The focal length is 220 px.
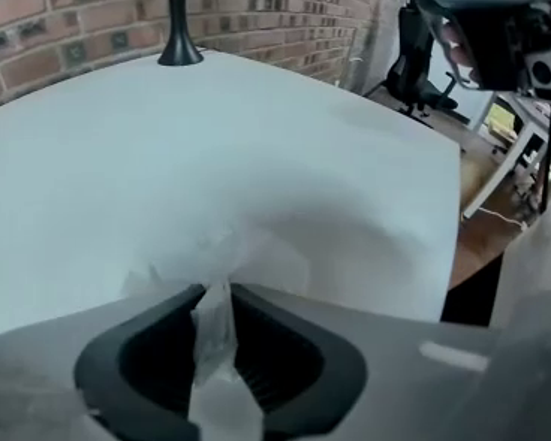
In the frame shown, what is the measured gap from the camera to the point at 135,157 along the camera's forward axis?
0.168 metres

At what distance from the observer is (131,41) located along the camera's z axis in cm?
31.0

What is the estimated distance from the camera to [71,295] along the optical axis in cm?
9.8

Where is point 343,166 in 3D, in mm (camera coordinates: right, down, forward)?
(64, -48, 211)

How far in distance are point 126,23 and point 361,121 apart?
1.586ft

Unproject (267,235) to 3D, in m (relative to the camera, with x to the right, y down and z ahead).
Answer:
(-0.005, 0.010, 0.148)

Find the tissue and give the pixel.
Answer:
(226, 380)

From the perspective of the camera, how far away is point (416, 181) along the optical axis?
0.718ft

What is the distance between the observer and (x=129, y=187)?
0.488 feet

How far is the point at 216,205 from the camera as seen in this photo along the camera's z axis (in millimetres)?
153

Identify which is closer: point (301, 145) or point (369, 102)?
point (301, 145)

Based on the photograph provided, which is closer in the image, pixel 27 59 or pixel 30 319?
pixel 30 319

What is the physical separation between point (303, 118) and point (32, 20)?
48.3 centimetres

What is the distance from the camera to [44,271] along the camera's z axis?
0.319ft

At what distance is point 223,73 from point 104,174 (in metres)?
0.278

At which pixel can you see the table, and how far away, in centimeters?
[98,171], 15.0 centimeters

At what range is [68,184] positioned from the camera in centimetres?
13.5

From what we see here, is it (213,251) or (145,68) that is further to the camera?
(145,68)

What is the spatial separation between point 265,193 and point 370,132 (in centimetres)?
17.4
